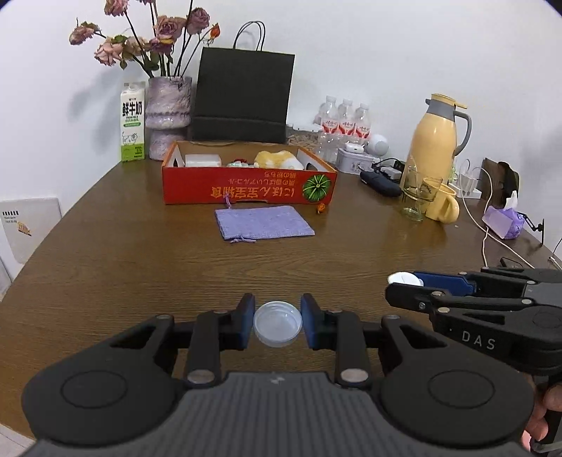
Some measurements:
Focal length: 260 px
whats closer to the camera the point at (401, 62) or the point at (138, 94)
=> The point at (138, 94)
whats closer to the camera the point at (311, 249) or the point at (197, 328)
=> The point at (197, 328)
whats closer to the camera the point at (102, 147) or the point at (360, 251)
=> The point at (360, 251)
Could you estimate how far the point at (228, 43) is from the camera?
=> Roughly 61.3 centimeters
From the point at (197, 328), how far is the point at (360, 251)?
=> Roughly 34.1 centimeters
